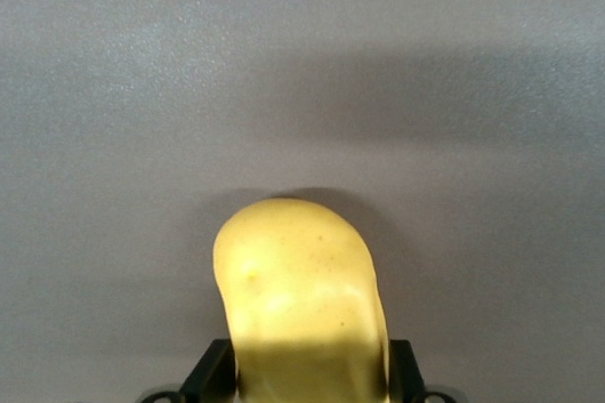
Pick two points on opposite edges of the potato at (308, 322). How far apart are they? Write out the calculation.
True size ~ 5.1 cm
Edges: (231, 338), (381, 308)
Size in pixels = sqrt((381 - 231)**2 + (338 - 308)**2) = 153 px
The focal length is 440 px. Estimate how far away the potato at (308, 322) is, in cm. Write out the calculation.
Distance = focal length * true size / size in pixels = 440 * 5.1 / 153 = 14.7 cm
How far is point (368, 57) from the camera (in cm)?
14.9
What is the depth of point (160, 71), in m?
0.149
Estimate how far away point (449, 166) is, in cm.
16.0
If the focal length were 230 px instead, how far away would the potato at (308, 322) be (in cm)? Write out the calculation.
Distance = focal length * true size / size in pixels = 230 * 5.1 / 153 = 7.7 cm
